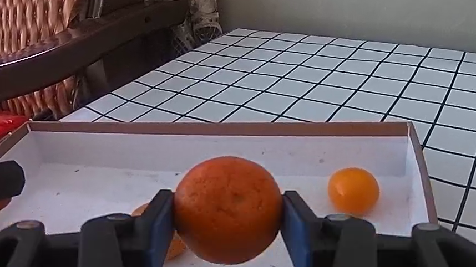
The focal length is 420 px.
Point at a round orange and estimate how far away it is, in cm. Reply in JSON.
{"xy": [227, 199], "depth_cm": 12.2}
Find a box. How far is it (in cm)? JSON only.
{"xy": [86, 171], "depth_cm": 34.8}
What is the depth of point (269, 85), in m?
0.471
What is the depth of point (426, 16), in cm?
51.5
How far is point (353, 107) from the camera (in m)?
0.391
